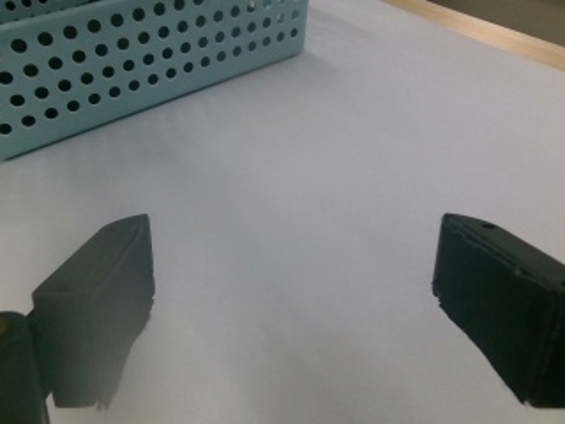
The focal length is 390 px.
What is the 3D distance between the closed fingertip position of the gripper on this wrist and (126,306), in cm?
5.1

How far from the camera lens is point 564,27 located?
120.7 cm

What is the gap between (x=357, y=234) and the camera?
0.217 m

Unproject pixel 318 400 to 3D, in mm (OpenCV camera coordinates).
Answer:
(15, 77, 158)

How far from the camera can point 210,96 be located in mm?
309

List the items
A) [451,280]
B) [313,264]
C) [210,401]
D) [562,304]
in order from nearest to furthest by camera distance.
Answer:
[562,304]
[451,280]
[210,401]
[313,264]

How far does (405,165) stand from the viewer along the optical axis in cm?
25.6

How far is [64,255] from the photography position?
8.04 inches

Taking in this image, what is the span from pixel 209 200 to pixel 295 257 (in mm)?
66

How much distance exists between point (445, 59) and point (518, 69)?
0.058 m

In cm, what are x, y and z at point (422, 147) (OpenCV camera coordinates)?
(9.5, -4.4, 26.7)

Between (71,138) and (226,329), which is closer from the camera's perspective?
(226,329)

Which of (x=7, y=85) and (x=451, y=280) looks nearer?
(x=451, y=280)

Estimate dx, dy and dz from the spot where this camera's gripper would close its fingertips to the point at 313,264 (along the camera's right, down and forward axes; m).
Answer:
(0.014, 0.021, 0.090)

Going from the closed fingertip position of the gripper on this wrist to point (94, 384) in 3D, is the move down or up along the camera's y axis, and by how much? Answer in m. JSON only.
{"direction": "down", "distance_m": 0.024}

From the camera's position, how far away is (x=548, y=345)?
6.9cm

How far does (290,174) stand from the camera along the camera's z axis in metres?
0.249

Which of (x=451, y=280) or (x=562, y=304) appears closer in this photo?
(x=562, y=304)

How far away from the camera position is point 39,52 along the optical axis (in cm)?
21.9

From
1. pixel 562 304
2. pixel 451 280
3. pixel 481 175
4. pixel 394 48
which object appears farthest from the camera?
pixel 394 48

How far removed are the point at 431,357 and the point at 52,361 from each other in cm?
15.5

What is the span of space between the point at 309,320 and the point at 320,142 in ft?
0.443

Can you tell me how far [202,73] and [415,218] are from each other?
19.5 cm

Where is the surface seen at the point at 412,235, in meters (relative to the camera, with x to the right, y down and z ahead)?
(0.071, 0.013, 0.216)

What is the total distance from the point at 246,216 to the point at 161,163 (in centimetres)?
7.6

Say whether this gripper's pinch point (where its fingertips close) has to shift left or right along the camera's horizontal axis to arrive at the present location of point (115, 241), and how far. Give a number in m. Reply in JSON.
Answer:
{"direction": "left", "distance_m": 0.038}

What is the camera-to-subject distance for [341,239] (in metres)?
0.215
